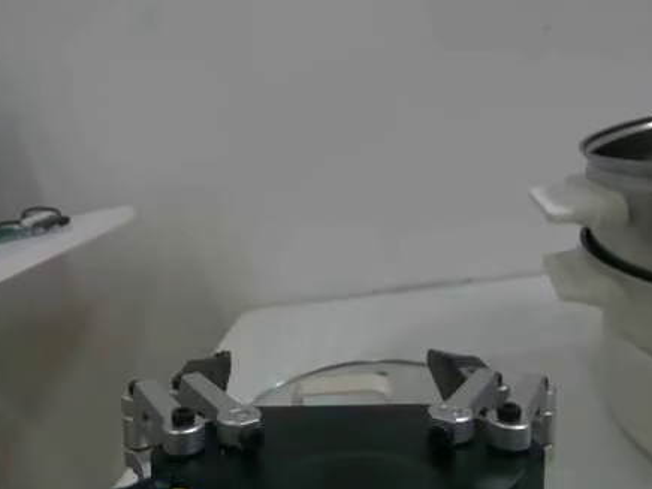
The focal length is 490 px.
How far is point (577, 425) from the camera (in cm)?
39.7
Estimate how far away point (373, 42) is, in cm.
65.1
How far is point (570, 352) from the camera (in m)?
0.497
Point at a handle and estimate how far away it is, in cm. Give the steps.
Pixel: (574, 202)
Edges: (534, 201), (624, 201)
Size in the image = 624 - 534 = 90 px
Physical size ≈ 5.8 cm
Depth = focal length · physical size / size in the image = 490 · 5.8 / 90 = 31.6 cm
